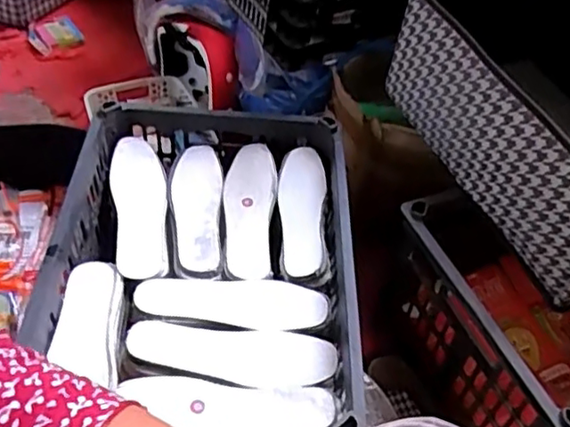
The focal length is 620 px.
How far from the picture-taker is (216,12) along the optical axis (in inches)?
46.52

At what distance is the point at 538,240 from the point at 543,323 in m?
0.276

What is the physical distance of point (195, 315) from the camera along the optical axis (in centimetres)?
72.5

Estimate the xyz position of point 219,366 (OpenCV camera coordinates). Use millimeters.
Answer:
(-71, 165, 676)

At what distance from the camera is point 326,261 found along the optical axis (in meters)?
0.780

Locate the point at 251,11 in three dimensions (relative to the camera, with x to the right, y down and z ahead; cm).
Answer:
(-5.8, -35.0, 107.6)

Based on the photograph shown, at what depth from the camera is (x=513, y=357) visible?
674 millimetres

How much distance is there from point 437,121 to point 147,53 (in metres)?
0.731

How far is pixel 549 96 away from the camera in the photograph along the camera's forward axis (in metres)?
1.009

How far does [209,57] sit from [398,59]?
1.384 ft

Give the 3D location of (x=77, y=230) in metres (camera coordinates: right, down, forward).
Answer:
(-0.256, 0.021, 0.776)

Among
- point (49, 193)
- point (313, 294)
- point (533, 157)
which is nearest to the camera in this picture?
point (533, 157)

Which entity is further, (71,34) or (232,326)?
(71,34)

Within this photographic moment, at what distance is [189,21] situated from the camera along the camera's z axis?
1.200 m

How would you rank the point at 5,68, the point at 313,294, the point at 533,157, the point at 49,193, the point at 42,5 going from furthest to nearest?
the point at 42,5 > the point at 5,68 > the point at 49,193 > the point at 313,294 > the point at 533,157

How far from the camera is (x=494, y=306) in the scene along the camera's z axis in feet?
3.075

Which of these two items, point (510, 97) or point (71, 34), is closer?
point (510, 97)

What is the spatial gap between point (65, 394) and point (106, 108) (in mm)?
608

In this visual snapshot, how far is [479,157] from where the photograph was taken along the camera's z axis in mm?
752

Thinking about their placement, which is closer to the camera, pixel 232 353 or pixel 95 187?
pixel 232 353

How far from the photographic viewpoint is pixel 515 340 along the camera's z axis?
35.33 inches

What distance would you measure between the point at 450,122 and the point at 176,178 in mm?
370

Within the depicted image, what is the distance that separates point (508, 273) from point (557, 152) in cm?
35.9
